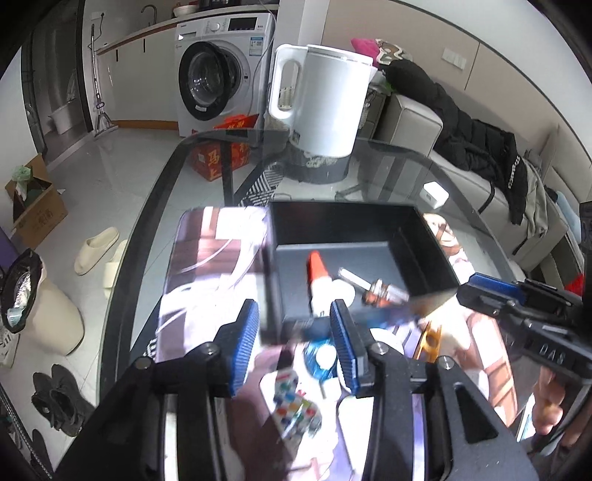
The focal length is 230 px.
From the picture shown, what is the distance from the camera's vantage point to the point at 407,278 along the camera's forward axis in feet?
0.819

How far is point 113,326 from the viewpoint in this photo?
170 mm

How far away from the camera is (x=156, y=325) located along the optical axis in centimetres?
18.2

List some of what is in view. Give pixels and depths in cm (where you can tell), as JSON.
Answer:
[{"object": "orange cap", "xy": [318, 273], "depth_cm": 22.4}, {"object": "black open box", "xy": [425, 241], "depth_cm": 22.2}, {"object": "black jacket", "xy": [477, 136]}, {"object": "white kettle", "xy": [322, 99], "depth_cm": 34.7}, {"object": "orange clip", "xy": [431, 339], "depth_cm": 20.8}, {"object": "small white box", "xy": [435, 194], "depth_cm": 37.1}]

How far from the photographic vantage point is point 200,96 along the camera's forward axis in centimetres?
99.2

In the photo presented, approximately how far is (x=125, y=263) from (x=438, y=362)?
0.302 m

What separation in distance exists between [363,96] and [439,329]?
0.415 metres

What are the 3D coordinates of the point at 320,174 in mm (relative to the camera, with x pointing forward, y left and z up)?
(383, -46, 125)

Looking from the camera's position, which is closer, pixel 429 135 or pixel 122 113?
pixel 429 135

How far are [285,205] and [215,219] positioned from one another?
0.373ft

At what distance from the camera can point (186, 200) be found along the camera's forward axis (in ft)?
0.991

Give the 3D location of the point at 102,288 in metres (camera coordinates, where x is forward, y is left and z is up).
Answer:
(0.570, 0.671, -0.149)

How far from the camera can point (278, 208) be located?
212mm

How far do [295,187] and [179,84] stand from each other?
1236mm

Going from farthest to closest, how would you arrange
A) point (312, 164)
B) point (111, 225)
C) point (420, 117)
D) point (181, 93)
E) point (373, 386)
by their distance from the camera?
point (181, 93) > point (111, 225) > point (420, 117) > point (312, 164) > point (373, 386)

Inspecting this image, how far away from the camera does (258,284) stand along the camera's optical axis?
0.750 ft

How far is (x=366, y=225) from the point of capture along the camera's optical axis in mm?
249

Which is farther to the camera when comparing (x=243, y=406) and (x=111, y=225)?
(x=111, y=225)
